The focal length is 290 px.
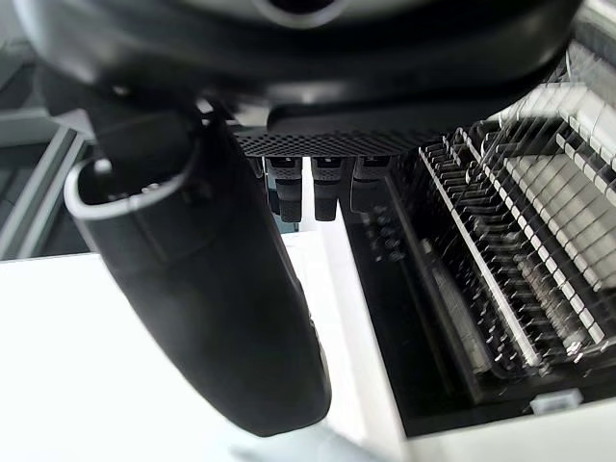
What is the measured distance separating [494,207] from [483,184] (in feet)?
0.17

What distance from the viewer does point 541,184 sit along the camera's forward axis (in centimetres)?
53.2

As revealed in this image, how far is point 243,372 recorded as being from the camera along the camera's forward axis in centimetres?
6.7

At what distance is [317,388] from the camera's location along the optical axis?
87 millimetres

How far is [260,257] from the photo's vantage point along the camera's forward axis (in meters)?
0.06

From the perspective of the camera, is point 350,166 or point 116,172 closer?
point 116,172

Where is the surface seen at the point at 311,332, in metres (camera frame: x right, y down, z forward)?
(-0.001, 0.027, 0.081)

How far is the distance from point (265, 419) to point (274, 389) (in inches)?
0.58

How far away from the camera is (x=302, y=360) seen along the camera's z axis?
0.246 feet

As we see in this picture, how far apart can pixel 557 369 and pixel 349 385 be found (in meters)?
0.28

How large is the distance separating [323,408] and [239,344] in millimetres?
51

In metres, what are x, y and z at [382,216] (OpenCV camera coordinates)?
(0.121, -0.034, 0.509)

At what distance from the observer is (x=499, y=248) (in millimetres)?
474

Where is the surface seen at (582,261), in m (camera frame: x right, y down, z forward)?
(0.413, 0.039, 0.444)

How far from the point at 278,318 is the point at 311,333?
0.02 metres

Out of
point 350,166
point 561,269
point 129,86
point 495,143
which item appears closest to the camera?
point 129,86

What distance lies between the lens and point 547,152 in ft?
1.88

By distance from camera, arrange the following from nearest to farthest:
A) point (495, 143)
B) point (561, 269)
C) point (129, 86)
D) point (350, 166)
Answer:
1. point (129, 86)
2. point (350, 166)
3. point (561, 269)
4. point (495, 143)

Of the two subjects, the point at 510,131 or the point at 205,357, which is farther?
the point at 510,131

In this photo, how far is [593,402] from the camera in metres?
0.34

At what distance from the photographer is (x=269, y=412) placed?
0.08m

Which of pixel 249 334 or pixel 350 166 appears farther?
pixel 350 166

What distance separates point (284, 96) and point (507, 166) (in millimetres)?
645
